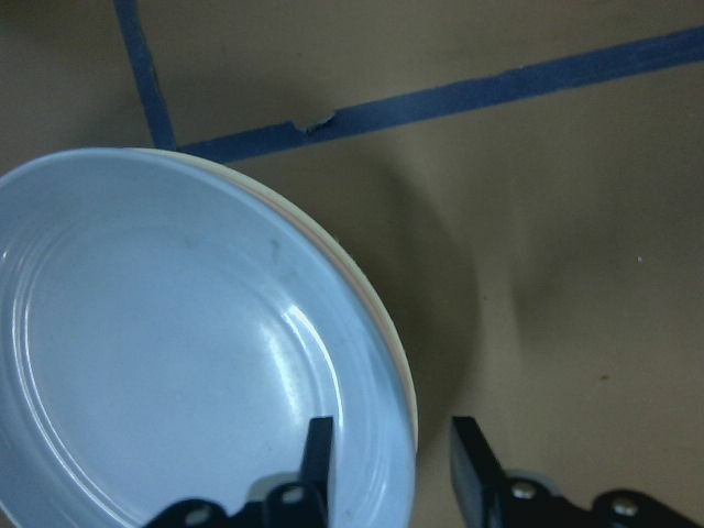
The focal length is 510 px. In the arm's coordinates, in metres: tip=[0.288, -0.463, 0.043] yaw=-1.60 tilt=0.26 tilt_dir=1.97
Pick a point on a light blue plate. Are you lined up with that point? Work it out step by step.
Light blue plate: at (179, 330)
Going straight down, the gripper lands at: (399, 420)
Gap right in the image ≈ -0.094 m
Gap up in the image ≈ 0.021 m
Image right, in the arm's axes = (cos(yaw), sin(yaw)) = (cos(-1.60), sin(-1.60)) = (-0.029, -1.000)
Image up, in the arm's axes = (-sin(yaw), cos(yaw)) = (1.000, -0.029)
Move = gap right × image right + gap up × image up = -0.094 × (-0.029, -1.000) + 0.021 × (1.000, -0.029) = (0.024, 0.093) m
New position = tip + move = (0.288, -0.463) + (0.024, 0.093) = (0.312, -0.370) m
Length of the move = √(0.024² + 0.093²) = 0.096 m
Lined up (within 0.02 m)? 0.096 ≥ 0.02, so no
